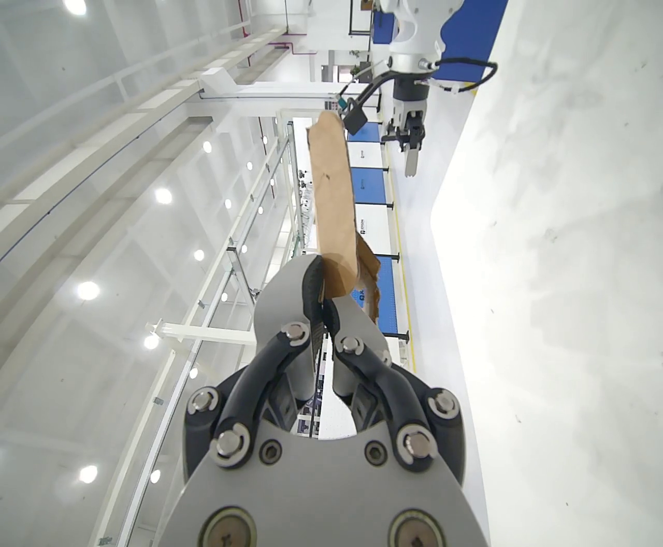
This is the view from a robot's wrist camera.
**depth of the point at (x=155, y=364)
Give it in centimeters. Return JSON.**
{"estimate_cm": 394.9}

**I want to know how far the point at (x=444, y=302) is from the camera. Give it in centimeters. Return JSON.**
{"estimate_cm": 209.3}

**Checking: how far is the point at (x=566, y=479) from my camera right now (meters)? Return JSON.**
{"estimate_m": 0.247}

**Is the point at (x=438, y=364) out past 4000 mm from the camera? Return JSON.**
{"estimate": false}

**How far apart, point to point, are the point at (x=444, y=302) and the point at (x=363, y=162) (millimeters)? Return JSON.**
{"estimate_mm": 4179}

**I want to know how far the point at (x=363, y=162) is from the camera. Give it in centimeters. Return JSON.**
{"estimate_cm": 526.9}

